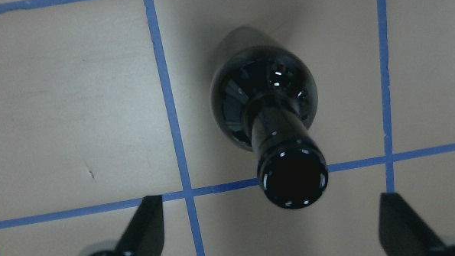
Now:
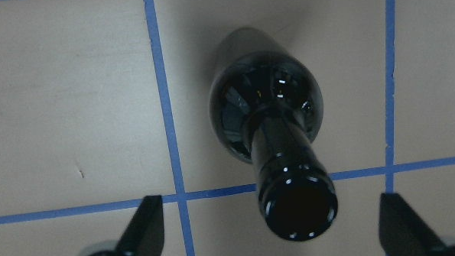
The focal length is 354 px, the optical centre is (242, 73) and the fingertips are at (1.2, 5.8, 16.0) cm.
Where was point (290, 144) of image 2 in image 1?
[285, 125]
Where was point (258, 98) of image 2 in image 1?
[255, 88]
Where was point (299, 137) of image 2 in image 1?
[293, 121]
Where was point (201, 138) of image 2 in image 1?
[205, 135]
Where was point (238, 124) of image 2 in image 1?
[239, 114]
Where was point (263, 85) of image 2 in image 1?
[260, 76]
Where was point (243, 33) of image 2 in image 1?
[241, 32]
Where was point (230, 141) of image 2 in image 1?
[232, 131]
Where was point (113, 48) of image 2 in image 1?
[117, 52]
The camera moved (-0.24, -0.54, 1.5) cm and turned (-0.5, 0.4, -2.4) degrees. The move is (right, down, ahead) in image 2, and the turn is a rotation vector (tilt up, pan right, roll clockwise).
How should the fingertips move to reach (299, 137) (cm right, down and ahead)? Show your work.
In image 1: (293, 121)
Lens distortion: small
With the camera's turn undone = (293, 121) rotated by (0.5, -0.4, 2.4) degrees = (288, 120)
Shift in y = 120 − 137 = -17 px
Pixels from centre = 120 − 73 = 47 px
Depth = (focal length × move down − pixels from centre × move ahead) ÷ shift = (354 × (-0.54) − 47 × 1.5) ÷ (-17) = (-191.16 − 70.5) ÷ (-17) = -261.66 ÷ (-17) = 15.4 cm
Right of the camera = (x − centre x) × depth ÷ focal length = (299 − 242) × 15.4 ÷ 354 = 2.5 cm
Down from the camera = (y − centre y) × depth ÷ focal length = (137 − 73) × 15.4 ÷ 354 = 2.8 cm
From the fingertips = (right, down, depth) − fingertips = (2.5, 2.8, 15.4) − (1.2, 5.8, 16.0) = (1.3, -3.0, -0.6) cm
Between the fingers? no
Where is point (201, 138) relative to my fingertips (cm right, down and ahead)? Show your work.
In image 1: (205, 135)
Lens distortion: small
With the camera's turn undone = (205, 135) rotated by (0.5, -0.4, 2.4) degrees = (200, 130)
Shift in y = 130 − 138 = -8 px, too small to triangulate
Estimated depth ≈ 38.4 cm
Right of the camera = (x − centre x) × depth ÷ focal length = (201 − 242) × 38.4 ÷ 354 = -4.4 cm
Down from the camera = (y − centre y) × depth ÷ focal length = (138 − 73) × 38.4 ÷ 354 = 7.1 cm
From the fingertips = (right, down, depth) − fingertips = (-4.4, 7.1, 38.4) − (1.2, 5.8, 16.0) = (-5.6, 1.3, 22.4) cm
Between the fingers? no
